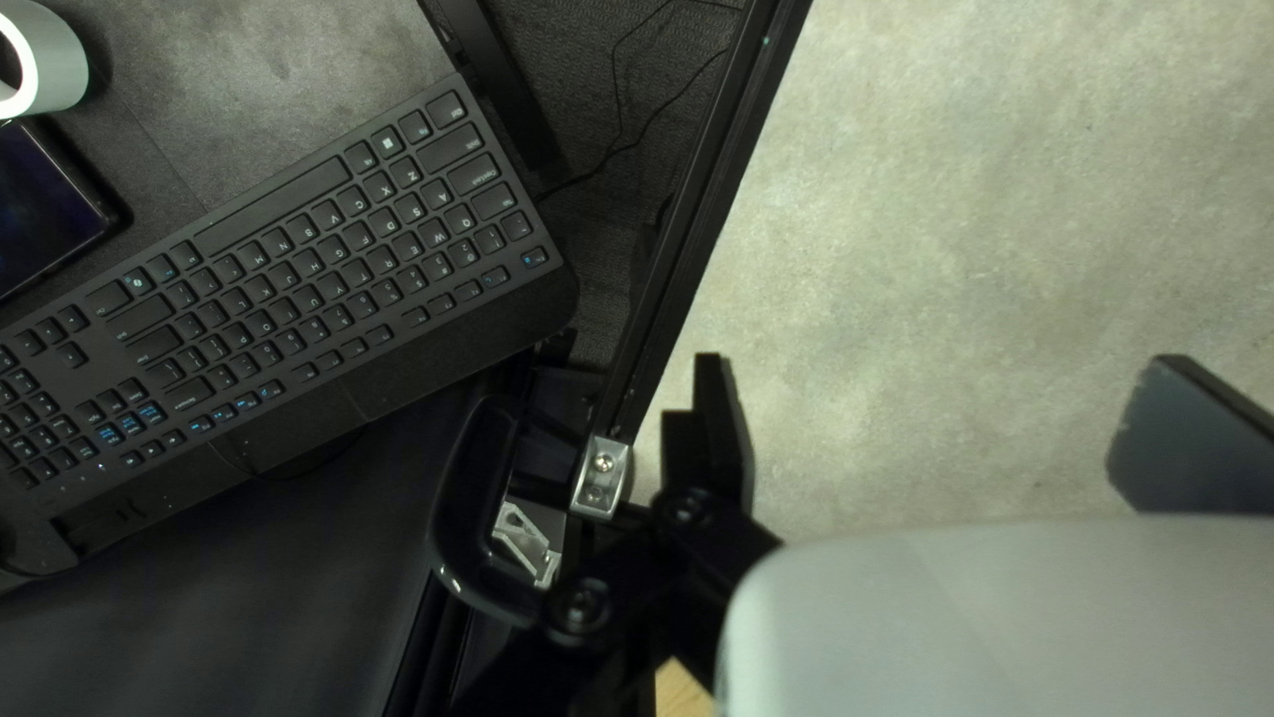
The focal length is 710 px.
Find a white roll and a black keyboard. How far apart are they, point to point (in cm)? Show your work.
White roll: pixel (37, 33), depth: about 38.2 cm
Black keyboard: pixel (387, 235), depth: about 44.0 cm
Gap in the image plane: about 19.4 cm
Depth gap = 44.0 - 38.2 = 5.8 cm
Distance = sqrt(gap in the image plane^2 + depth gap^2) = sqrt(19.4^2 + 5.8^2) = 20.2 cm
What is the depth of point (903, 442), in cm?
32.3
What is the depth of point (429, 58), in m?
0.413
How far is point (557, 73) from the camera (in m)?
1.086
